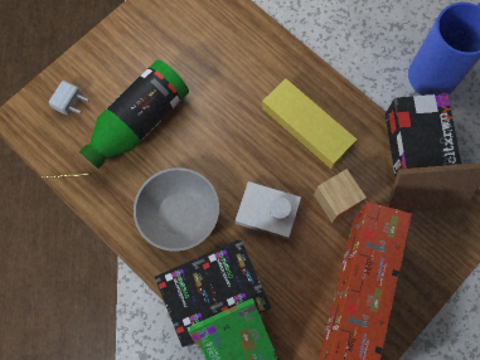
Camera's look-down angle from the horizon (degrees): 73
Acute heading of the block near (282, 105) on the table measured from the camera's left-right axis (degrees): 44
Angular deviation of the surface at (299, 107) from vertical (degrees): 90
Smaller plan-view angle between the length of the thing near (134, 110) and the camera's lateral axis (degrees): 49
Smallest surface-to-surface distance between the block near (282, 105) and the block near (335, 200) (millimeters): 18
